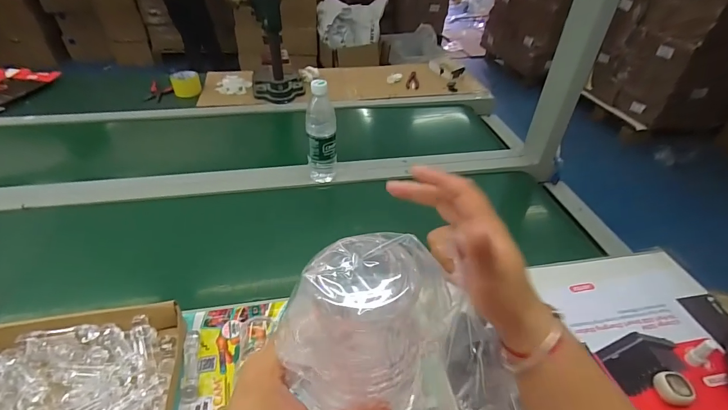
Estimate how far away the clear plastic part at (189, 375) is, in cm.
49.8
